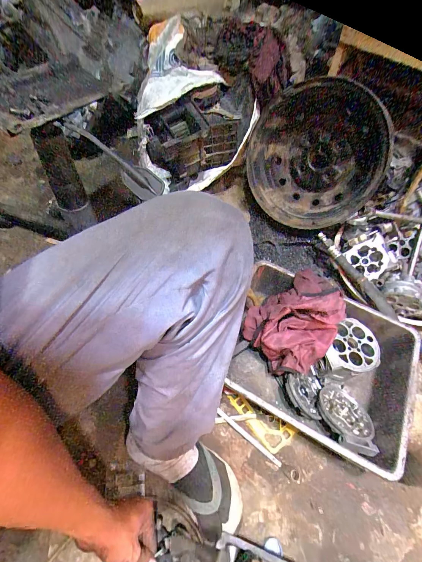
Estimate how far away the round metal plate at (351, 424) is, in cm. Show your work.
Edge pixels: (324, 385), (373, 456)
Real span ~ 17.7 cm
Span in the image = sqrt((373 - 324)**2 + (456 - 385)**2) = 86 px
Focal length ~ 270 px
Depth = focal length * real span / span in the image = 270 * 17.7 / 86 = 55.6 cm
